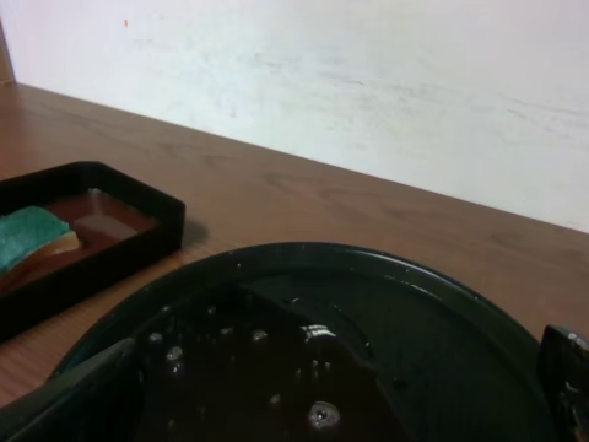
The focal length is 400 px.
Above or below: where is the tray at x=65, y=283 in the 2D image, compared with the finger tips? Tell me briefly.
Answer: The tray at x=65, y=283 appears above the finger tips in the 2D image.
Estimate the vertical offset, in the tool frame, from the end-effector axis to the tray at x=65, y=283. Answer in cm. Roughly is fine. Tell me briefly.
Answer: It's 11 centimeters down.
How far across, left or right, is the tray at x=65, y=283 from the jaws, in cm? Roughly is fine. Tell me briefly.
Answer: 21 centimeters to the left or so.
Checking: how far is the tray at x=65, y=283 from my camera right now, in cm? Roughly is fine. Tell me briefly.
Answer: I'd estimate 32 centimeters.
